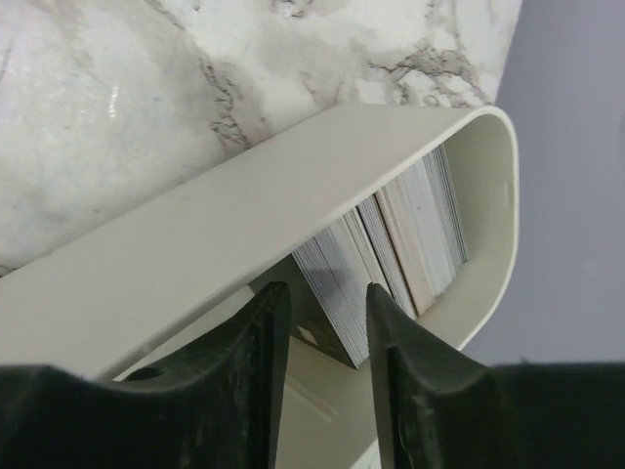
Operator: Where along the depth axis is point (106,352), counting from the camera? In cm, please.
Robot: 9.3 centimetres.
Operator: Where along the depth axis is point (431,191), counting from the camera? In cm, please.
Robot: 17.9 centimetres.
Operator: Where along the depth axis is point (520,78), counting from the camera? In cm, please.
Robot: 31.9 centimetres.
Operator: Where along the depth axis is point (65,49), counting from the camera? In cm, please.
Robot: 13.4 centimetres.
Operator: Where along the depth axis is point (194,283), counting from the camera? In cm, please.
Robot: 10.5 centimetres.
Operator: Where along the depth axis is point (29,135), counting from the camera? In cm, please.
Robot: 13.4 centimetres.
